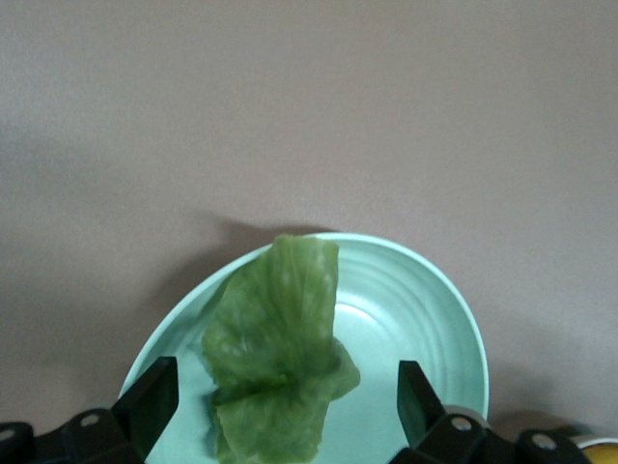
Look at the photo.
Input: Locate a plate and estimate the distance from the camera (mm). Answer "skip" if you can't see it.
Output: [424, 309], 208 mm
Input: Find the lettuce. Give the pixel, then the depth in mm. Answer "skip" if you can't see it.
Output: [279, 349], 162 mm
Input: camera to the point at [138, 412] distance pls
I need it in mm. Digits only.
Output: 117
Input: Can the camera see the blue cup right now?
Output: No
